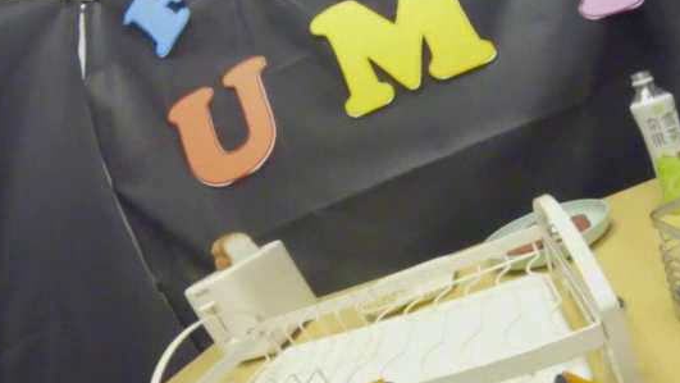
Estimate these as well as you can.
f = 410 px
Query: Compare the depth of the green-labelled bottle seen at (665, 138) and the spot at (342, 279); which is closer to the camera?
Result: The green-labelled bottle seen at (665, 138) is nearer the lens.
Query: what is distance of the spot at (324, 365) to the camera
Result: Estimated at 432 millimeters.
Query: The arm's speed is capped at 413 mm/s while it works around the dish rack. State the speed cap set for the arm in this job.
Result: The arm's speed is capped at 413 mm/s.
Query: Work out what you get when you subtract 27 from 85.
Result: Subtracting 27 from 85 gives 58.
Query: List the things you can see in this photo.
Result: There is a white wire dish rack, a white toaster with bread, a bottle, a pale dish with something reddish-brown on it, part of a wire basket and colourful letters on a black cloth.
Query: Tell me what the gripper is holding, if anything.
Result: Nothing that can be seen
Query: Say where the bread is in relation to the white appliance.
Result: In the top of the toaster
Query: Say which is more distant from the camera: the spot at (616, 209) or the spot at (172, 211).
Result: The spot at (172, 211) is further away.
